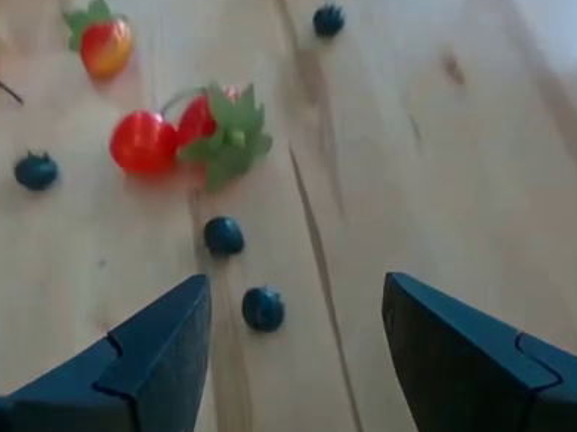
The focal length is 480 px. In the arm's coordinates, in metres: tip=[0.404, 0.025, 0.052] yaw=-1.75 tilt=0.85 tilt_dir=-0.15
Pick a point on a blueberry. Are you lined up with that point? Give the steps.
Blueberry: pixel (264, 309)
Going straight down, the gripper lands at: (294, 358)
Offset right in the picture ≈ -0.010 m
Offset up in the picture ≈ 0.014 m
Picture right, in the arm's axes = (cos(yaw), sin(yaw)) = (cos(-1.75), sin(-1.75)) = (-0.178, -0.984)
Picture up, in the arm's axes = (-sin(yaw), cos(yaw)) = (0.984, -0.178)
Move = offset right × picture right + offset up × picture up = -0.010 × (-0.178, -0.984) + 0.014 × (0.984, -0.178) = (0.016, 0.007) m
New position = tip + move = (0.404, 0.025) + (0.016, 0.007) = (0.420, 0.032) m
Length of the move = √(0.016² + 0.007²) = 0.017 m
Lined up (within 0.02 m)? 0.017 < 0.02, so yes
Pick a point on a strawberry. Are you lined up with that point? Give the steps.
Strawberry: pixel (222, 122)
Going straight down, the gripper lands at: (294, 358)
Offset right in the picture ≈ -0.025 m
Offset up in the picture ≈ 0.075 m
Picture right, in the arm's axes = (cos(yaw), sin(yaw)) = (cos(-1.75), sin(-1.75)) = (-0.178, -0.984)
Picture up, in the arm's axes = (-sin(yaw), cos(yaw)) = (0.984, -0.178)
Move = offset right × picture right + offset up × picture up = -0.025 × (-0.178, -0.984) + 0.075 × (0.984, -0.178) = (0.078, 0.011) m
New position = tip + move = (0.404, 0.025) + (0.078, 0.011) = (0.482, 0.036) m
Length of the move = √(0.078² + 0.011²) = 0.079 m
Lined up (within 0.02 m)? 0.079 ≥ 0.02, so no
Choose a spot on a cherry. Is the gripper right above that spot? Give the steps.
Cherry: pixel (144, 142)
Going straight down, the gripper lands at: (294, 358)
Offset right in the picture ≈ -0.054 m
Offset up in the picture ≈ 0.075 m
Picture right, in the arm's axes = (cos(yaw), sin(yaw)) = (cos(-1.75), sin(-1.75)) = (-0.178, -0.984)
Picture up, in the arm's axes = (-sin(yaw), cos(yaw)) = (0.984, -0.178)
Move = offset right × picture right + offset up × picture up = -0.054 × (-0.178, -0.984) + 0.075 × (0.984, -0.178) = (0.083, 0.040) m
New position = tip + move = (0.404, 0.025) + (0.083, 0.040) = (0.487, 0.065) m
Length of the move = √(0.083² + 0.040²) = 0.092 m
Lined up (within 0.02 m)? 0.092 ≥ 0.02, so no
